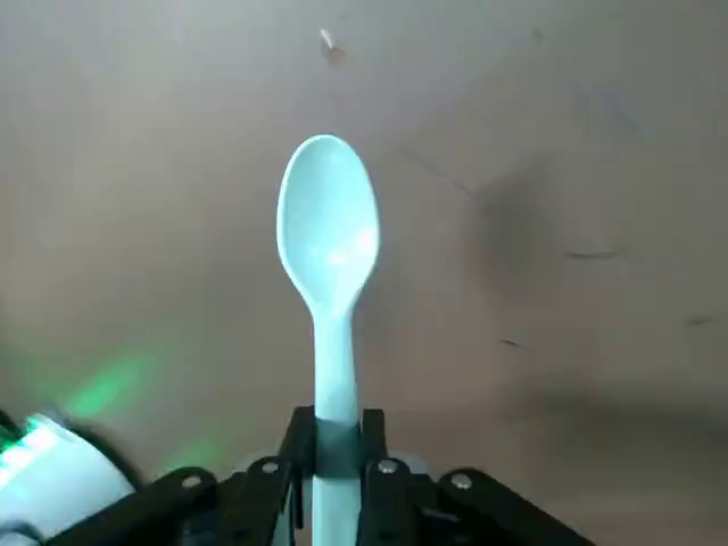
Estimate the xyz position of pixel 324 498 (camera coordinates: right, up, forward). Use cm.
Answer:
(-1.2, -6.6, 12.9)

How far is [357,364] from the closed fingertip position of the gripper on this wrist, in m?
0.108

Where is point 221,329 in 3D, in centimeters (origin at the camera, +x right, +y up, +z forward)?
(-10.1, -3.8, 30.7)

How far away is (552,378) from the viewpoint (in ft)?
0.688

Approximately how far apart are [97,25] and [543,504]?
1.184 ft

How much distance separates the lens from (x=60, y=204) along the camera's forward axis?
32.6cm

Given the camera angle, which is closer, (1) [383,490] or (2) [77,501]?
(1) [383,490]

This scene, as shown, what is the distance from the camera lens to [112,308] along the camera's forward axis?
36.1cm

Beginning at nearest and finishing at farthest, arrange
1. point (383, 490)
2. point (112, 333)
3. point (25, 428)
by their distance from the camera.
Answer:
point (383, 490)
point (112, 333)
point (25, 428)

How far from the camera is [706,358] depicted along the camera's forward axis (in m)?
0.175

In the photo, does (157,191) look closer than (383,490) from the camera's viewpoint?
No

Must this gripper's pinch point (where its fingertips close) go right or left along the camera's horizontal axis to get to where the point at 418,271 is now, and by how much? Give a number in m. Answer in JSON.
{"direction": "right", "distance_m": 0.034}

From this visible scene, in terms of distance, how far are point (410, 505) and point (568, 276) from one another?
5.17 inches

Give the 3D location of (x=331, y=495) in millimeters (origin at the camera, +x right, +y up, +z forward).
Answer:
(-10, -65, 129)

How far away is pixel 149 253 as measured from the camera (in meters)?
0.305

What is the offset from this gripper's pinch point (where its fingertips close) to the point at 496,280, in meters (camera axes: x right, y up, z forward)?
(0.068, 0.052, 0.045)

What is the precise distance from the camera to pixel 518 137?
0.170m

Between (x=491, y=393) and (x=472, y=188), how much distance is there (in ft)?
0.359

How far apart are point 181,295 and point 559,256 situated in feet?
0.810

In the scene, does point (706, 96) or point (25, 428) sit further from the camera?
point (25, 428)

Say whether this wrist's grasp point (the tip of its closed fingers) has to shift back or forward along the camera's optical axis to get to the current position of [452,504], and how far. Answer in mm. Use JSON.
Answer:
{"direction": "back", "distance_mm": 58}

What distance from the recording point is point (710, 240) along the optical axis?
0.157 meters

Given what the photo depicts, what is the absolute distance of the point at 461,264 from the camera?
20.4cm

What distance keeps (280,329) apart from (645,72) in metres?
0.224

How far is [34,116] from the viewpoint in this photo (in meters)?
0.293

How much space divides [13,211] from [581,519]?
0.466 metres

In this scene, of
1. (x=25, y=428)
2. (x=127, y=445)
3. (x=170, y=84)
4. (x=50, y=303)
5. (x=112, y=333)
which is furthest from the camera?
(x=25, y=428)
